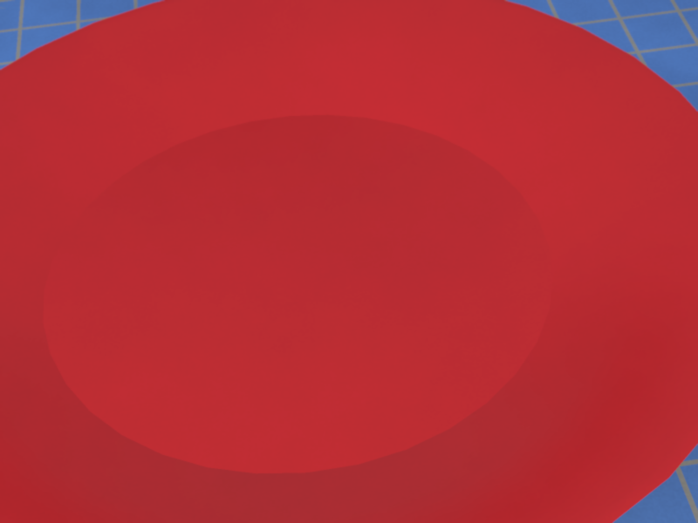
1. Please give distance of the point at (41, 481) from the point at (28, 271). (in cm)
7.5 centimetres
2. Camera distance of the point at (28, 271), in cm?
33.5 centimetres
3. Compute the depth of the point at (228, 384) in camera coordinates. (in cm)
30.5 centimetres
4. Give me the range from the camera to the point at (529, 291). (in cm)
32.1 centimetres
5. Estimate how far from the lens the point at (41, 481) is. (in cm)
27.7 centimetres
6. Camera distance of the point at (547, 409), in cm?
28.8 centimetres
